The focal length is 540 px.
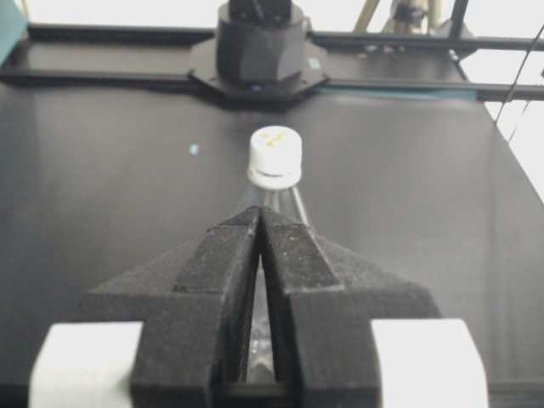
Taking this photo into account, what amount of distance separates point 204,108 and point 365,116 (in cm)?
20.7

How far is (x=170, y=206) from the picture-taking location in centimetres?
53.8

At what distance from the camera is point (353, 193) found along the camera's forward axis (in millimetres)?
563

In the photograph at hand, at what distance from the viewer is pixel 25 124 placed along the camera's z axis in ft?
2.15

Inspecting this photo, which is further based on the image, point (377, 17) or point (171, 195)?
point (377, 17)

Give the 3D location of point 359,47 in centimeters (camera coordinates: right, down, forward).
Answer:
(15.0, -23.8, 83.7)

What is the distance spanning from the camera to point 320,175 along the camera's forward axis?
585mm

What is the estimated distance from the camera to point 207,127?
0.66m

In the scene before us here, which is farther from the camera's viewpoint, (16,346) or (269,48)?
(269,48)

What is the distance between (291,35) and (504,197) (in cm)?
31.4

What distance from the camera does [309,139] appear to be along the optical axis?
64.4 centimetres

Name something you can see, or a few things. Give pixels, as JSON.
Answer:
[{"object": "cap", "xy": [274, 156]}]

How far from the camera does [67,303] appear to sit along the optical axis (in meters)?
0.44

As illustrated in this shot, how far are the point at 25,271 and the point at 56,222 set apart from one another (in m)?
0.07

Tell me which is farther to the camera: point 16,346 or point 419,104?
point 419,104

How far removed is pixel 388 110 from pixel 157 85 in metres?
0.31

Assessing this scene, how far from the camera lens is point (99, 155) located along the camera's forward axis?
23.88 inches

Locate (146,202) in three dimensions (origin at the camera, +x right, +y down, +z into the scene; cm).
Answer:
(-11.6, 0.2, 54.2)
